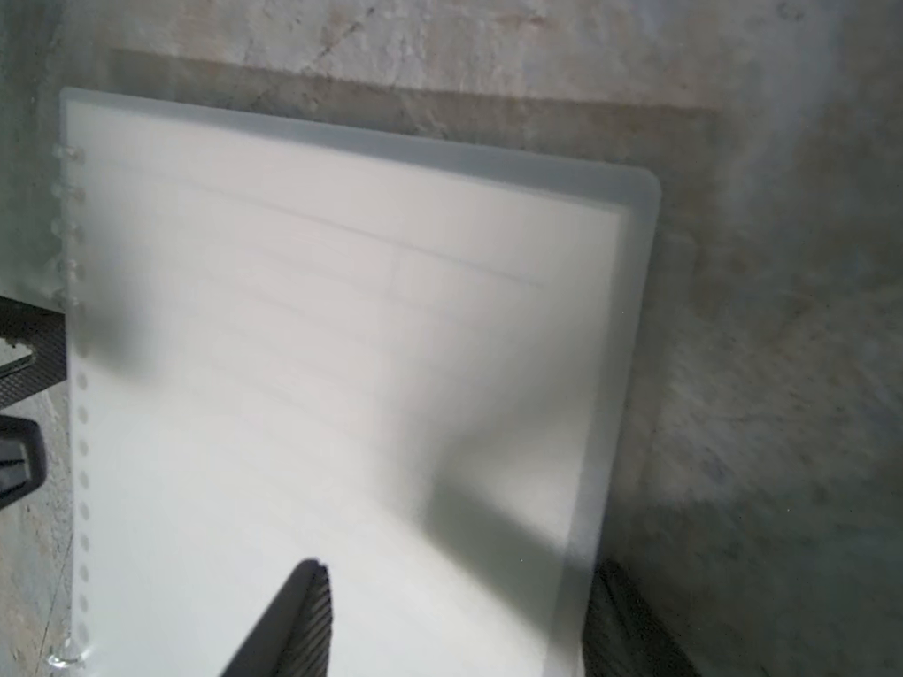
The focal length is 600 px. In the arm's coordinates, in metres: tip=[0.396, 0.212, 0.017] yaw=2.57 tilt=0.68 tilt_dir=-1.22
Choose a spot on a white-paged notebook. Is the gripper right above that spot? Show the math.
White-paged notebook: pixel (353, 307)
Where the gripper would land: (496, 553)
Offset right in the image ~ -0.030 m
Offset up in the image ~ 0.040 m
Image right, in the arm's axes = (cos(yaw), sin(yaw)) = (cos(2.57), sin(2.57)) = (-0.841, 0.541)
Image up, in the arm's axes = (-sin(yaw), cos(yaw)) = (-0.541, -0.841)
Move = offset right * image right + offset up * image up = -0.030 * (-0.841, 0.541) + 0.040 * (-0.541, -0.841) = (0.004, -0.050) m
Goal = tip + move = (0.396, 0.212) + (0.004, -0.050) = (0.400, 0.162) m
Length of the move = sqrt(0.004**2 + (-0.050)**2) = 0.050 m
Lined up (within 0.02 m)? 0.050 >= 0.02, so no
